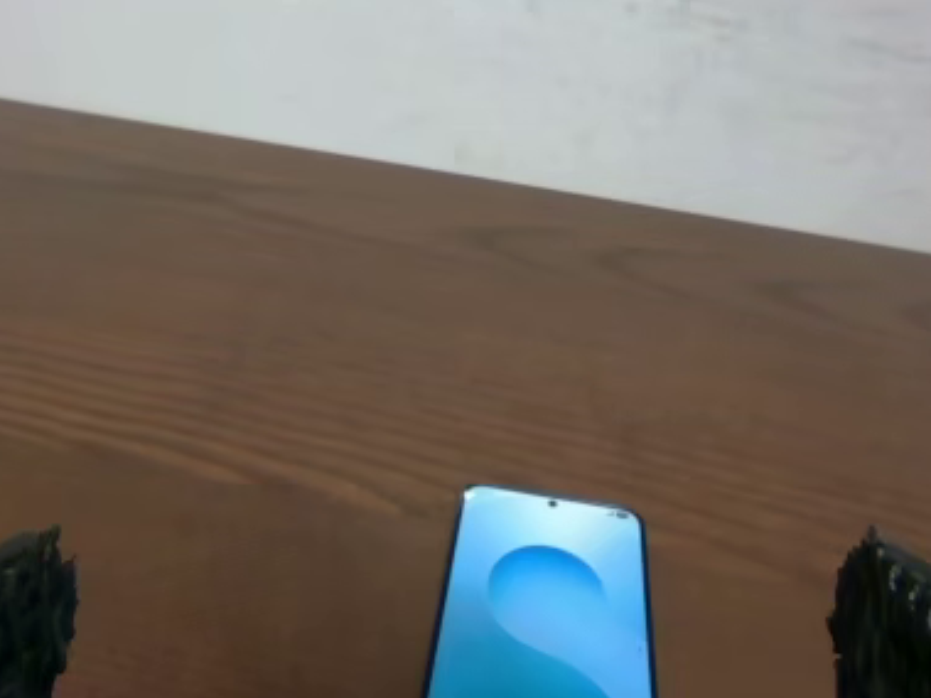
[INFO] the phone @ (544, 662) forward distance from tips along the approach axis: 11.2 centimeters
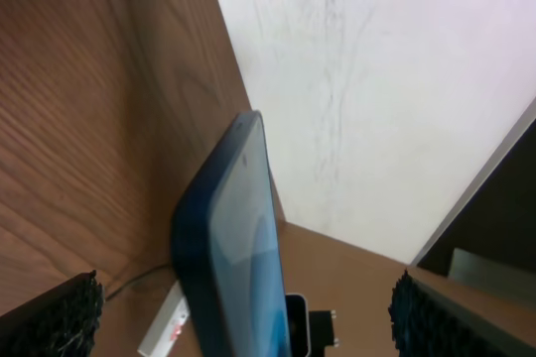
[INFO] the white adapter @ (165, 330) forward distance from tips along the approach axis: 25.4 centimeters
